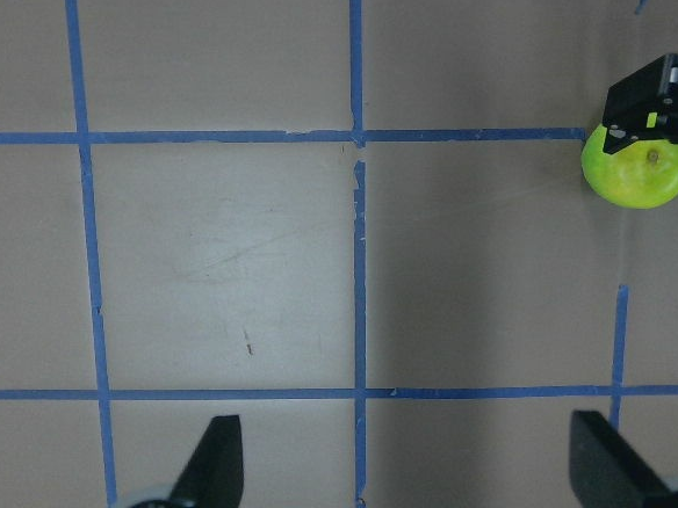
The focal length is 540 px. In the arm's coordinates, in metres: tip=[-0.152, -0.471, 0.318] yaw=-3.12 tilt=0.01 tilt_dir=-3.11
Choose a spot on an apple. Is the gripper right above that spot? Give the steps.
Apple: at (644, 174)
Going straight down, the gripper lands at: (374, 255)
Offset right in the picture: about 0.203 m
Offset up in the picture: about 0.069 m
Picture right, in the arm's axes = (cos(yaw), sin(yaw)) = (cos(-3.12), sin(-3.12)) = (-1.000, -0.022)
Picture up, in the arm's axes = (-sin(yaw), cos(yaw)) = (0.022, -1.000)
Move = offset right * picture right + offset up * picture up = 0.203 * (-1.000, -0.022) + 0.069 * (0.022, -1.000) = (-0.201, -0.073) m
Goal = tip + move = (-0.152, -0.471) + (-0.201, -0.073) = (-0.353, -0.544) m
Distance to move = sqrt((-0.201)^2 + (-0.073)^2) = 0.214 m
Lined up (within 0.02 m)? 0.214 >= 0.02, so no
